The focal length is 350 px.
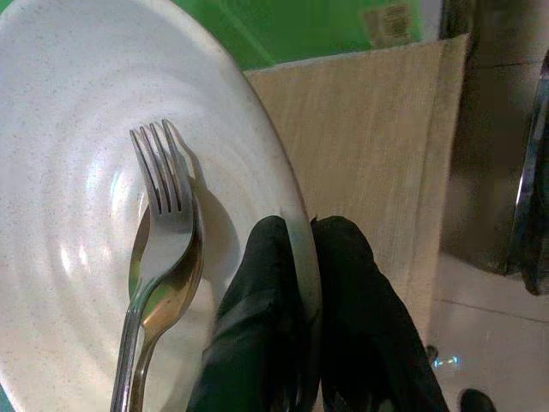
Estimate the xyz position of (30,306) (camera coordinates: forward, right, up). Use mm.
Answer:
(154, -108, -46)

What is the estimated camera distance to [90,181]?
0.499 ft

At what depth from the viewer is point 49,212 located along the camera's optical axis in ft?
0.50

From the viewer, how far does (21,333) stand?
5.96 inches

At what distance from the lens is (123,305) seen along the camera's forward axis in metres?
0.16

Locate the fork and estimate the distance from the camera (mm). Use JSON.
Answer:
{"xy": [164, 215], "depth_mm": 141}

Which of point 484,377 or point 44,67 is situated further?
point 484,377

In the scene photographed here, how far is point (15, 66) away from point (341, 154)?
0.15 m

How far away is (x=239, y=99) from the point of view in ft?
0.22

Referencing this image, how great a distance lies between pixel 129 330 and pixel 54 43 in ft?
0.33

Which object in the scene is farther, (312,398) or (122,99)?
(122,99)

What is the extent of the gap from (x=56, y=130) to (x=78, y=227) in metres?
0.04

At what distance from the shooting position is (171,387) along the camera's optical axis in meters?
0.14

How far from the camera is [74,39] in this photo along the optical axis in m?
0.11

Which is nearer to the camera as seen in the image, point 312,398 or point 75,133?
point 312,398

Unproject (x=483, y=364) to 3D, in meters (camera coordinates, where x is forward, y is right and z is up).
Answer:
(0.687, 0.413, -0.317)

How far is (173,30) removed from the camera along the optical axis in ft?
0.25

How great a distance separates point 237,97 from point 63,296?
14.3 centimetres
